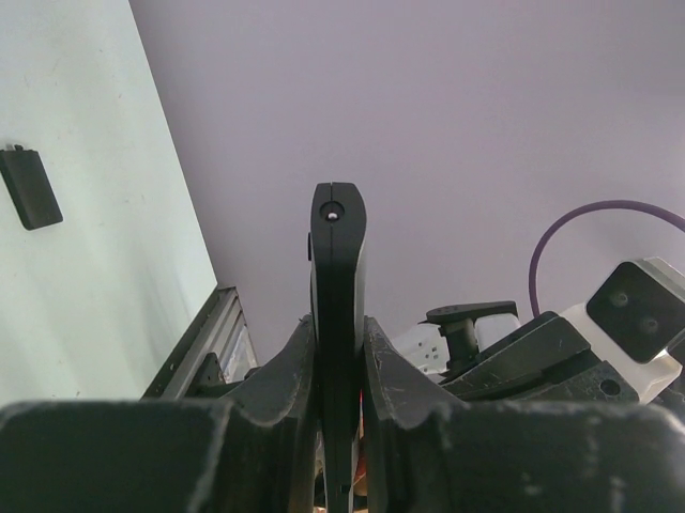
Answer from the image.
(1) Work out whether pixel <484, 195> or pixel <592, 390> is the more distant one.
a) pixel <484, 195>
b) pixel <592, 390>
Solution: a) pixel <484, 195>
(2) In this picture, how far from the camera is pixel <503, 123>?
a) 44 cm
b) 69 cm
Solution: b) 69 cm
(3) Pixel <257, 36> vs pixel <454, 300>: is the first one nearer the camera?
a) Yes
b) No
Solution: a) Yes
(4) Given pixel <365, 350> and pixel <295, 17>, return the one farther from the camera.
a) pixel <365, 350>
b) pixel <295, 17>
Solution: b) pixel <295, 17>
